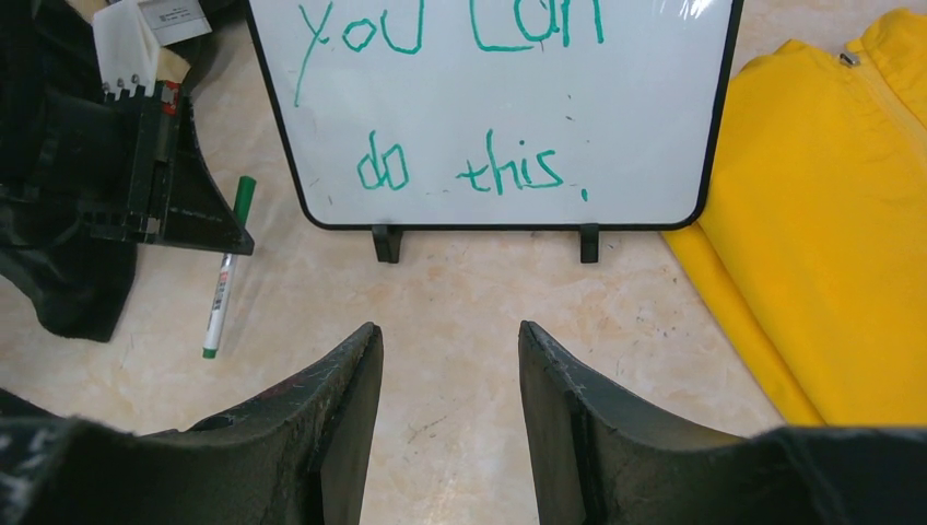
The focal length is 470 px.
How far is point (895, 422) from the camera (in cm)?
27.4
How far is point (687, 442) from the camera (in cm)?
6.1
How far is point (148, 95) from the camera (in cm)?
27.4
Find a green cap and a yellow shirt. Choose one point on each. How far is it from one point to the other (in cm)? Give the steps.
Green cap: pixel (246, 183), depth ≈ 36.2 cm
Yellow shirt: pixel (802, 246), depth ≈ 30.7 cm
Offset across the image ≈ 39.3 cm
Depth offset = 36.2 - 30.7 = 5.5 cm
Straight-line distance = sqrt(offset across the image^2 + depth offset^2) = sqrt(39.3^2 + 5.5^2) = 39.7 cm
